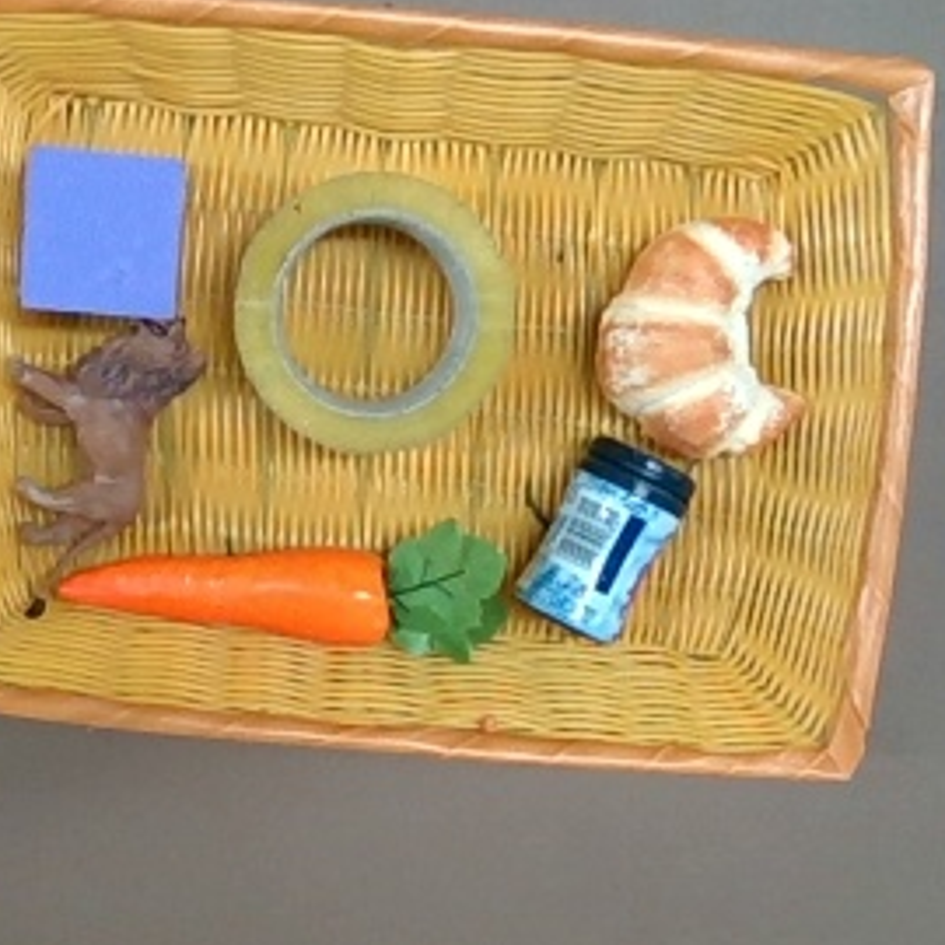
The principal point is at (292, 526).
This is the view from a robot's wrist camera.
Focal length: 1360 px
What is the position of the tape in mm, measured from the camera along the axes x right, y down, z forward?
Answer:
51, -129, 549
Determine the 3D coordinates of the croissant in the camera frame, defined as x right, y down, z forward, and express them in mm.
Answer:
154, -62, 542
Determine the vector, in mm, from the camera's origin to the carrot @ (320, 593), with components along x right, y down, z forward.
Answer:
12, 28, 569
